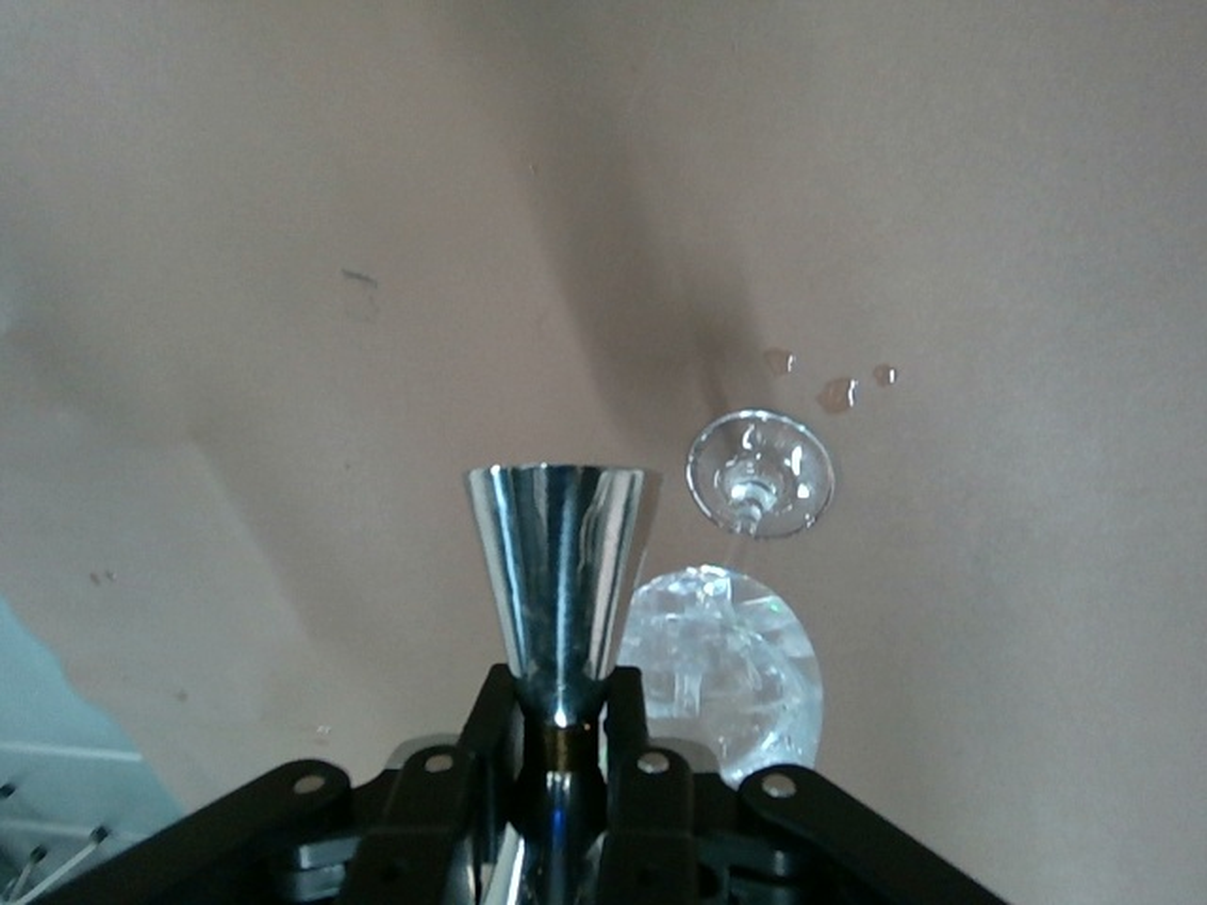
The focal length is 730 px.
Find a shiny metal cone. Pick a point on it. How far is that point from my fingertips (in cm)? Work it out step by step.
Where the fingertips would meet: pixel (563, 737), depth ≈ 16.4 cm
Shiny metal cone: pixel (562, 528), depth ≈ 13.0 cm
Ahead = object depth - fingertip depth = 13.0 - 16.4 = -3.4 cm
Right of the fingertips ≈ 0.2 cm
Down from the fingertips ≈ -5.0 cm
Total distance = √(ahead² + right² + down²) = √((-3.4)² + 0.2² + (-5.0)²) = 6.0 cm
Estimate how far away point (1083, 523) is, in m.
0.312
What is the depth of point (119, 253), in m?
0.405
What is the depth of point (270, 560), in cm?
49.8
